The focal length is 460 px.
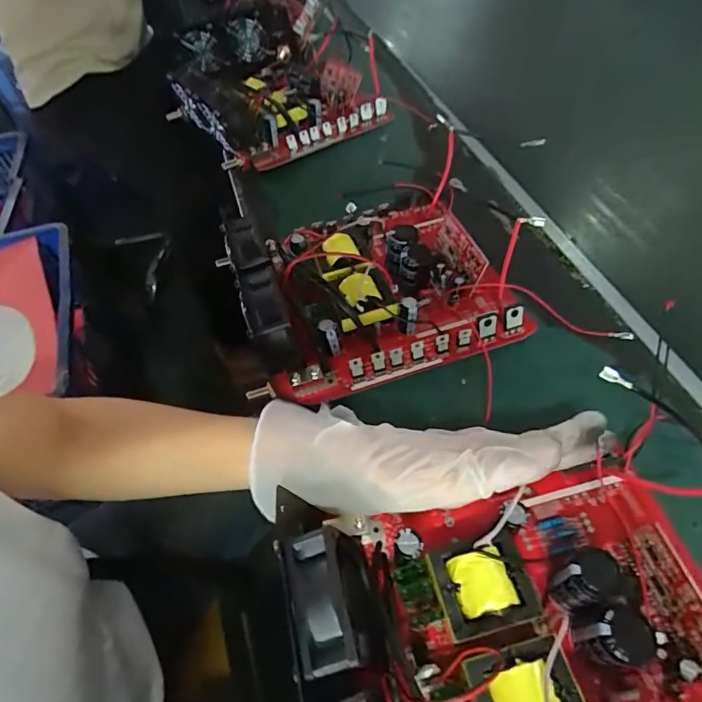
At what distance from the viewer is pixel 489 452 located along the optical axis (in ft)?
0.76

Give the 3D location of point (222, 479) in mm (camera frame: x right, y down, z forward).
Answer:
(-83, 83, 296)

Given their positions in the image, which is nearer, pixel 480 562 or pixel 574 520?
pixel 480 562

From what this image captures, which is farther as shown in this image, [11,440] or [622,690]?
[11,440]

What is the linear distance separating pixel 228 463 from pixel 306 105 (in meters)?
0.40

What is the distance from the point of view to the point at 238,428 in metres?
0.29

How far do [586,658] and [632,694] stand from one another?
0.87 inches

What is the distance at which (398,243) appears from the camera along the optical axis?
370mm

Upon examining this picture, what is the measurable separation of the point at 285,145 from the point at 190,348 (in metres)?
0.87

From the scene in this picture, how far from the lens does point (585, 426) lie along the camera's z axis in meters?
0.26

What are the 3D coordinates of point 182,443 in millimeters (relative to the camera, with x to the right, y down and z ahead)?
(-108, 60, 296)

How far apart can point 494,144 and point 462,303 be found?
12.67 inches

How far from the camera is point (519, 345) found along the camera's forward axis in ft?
1.17

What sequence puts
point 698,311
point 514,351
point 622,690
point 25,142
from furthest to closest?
point 25,142, point 698,311, point 514,351, point 622,690

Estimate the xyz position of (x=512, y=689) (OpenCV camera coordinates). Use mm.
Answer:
(73, 152, 206)

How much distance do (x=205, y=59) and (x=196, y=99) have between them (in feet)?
0.45

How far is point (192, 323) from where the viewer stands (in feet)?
4.09

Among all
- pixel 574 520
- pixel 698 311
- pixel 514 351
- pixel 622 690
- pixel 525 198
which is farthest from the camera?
pixel 698 311

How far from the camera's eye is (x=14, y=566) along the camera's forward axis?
0.24 m

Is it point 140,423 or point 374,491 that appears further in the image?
point 140,423

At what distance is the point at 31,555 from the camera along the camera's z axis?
256 mm

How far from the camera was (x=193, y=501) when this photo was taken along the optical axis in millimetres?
512

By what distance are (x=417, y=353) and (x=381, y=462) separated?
0.397 feet
